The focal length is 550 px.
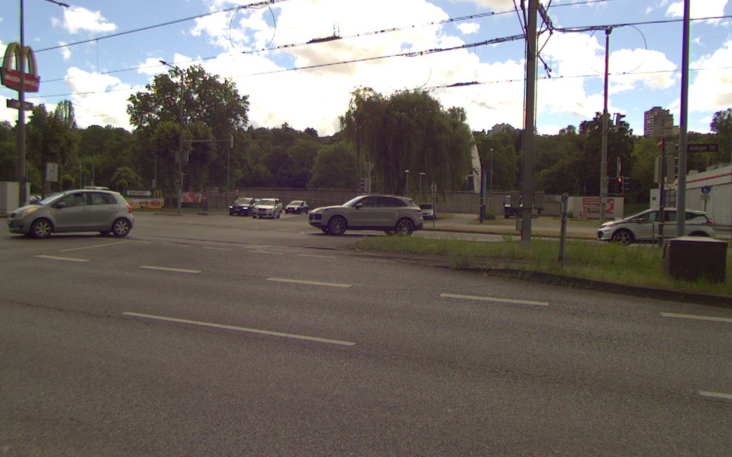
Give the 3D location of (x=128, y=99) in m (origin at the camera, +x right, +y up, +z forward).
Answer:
(-27.81, 14.51, 61.83)

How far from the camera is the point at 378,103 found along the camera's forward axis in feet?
199

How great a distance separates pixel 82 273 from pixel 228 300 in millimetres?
3628

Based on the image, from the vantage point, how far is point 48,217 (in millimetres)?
15982

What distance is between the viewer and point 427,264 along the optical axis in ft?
39.0

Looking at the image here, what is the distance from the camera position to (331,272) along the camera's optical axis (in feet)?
33.9

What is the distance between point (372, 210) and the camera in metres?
23.2

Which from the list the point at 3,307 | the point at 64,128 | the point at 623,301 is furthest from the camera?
the point at 64,128

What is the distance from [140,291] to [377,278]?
396cm

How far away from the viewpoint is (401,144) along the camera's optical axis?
5972cm

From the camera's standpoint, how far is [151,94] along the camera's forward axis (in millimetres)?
62100

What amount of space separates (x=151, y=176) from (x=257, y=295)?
2055 inches

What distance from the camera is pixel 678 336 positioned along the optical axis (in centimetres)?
662

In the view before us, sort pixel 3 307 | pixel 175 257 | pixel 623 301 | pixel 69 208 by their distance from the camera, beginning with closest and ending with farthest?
pixel 3 307
pixel 623 301
pixel 175 257
pixel 69 208

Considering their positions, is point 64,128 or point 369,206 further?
point 64,128

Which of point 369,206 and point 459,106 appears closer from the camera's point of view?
point 369,206

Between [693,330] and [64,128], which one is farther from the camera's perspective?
[64,128]

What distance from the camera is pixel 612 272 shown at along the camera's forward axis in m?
10.1

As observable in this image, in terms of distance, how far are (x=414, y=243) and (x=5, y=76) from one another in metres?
49.4

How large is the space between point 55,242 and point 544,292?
39.0 ft

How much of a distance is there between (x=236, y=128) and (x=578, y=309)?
2535 inches

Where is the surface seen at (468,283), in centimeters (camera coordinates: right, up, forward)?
(169, -88, 954)

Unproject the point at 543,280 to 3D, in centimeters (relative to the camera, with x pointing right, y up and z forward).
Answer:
(307, -87, 1010)
